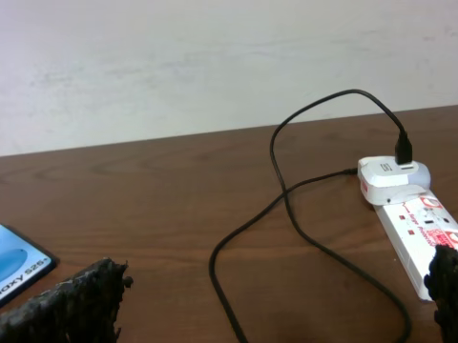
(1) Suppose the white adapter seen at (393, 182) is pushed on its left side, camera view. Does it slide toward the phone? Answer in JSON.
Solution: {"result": "no"}
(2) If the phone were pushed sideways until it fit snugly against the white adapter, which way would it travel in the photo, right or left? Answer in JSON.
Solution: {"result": "right"}
